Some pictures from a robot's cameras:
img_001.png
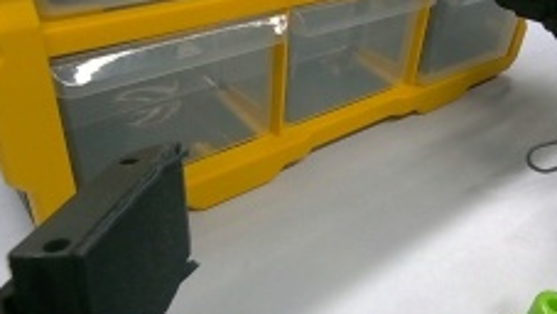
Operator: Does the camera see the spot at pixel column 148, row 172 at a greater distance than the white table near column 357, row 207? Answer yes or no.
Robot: no
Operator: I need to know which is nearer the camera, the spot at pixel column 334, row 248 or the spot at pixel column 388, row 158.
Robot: the spot at pixel column 334, row 248
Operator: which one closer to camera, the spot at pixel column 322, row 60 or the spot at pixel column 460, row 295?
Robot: the spot at pixel column 460, row 295
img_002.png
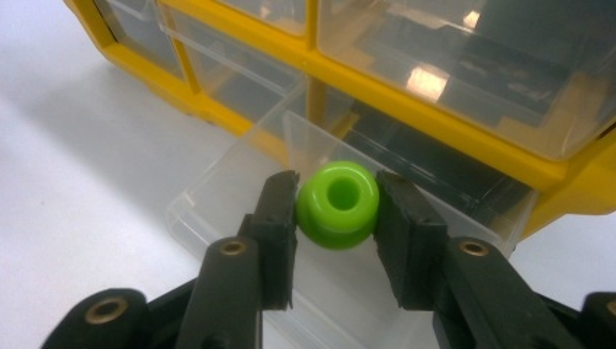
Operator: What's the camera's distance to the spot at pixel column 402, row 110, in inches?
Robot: 5.5 inches
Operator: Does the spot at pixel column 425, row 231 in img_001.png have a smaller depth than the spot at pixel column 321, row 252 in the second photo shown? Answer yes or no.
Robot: no
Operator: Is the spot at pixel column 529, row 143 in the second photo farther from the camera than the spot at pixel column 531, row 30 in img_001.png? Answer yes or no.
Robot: no
